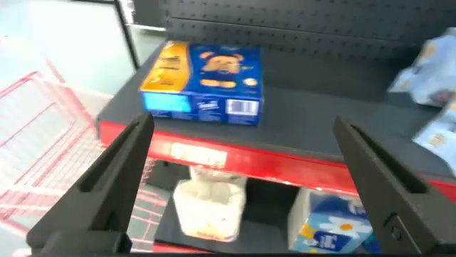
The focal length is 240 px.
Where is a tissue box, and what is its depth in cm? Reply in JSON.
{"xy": [201, 86], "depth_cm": 30.6}
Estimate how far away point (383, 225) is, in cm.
8.6
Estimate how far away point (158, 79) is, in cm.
31.4
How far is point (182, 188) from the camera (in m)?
0.55
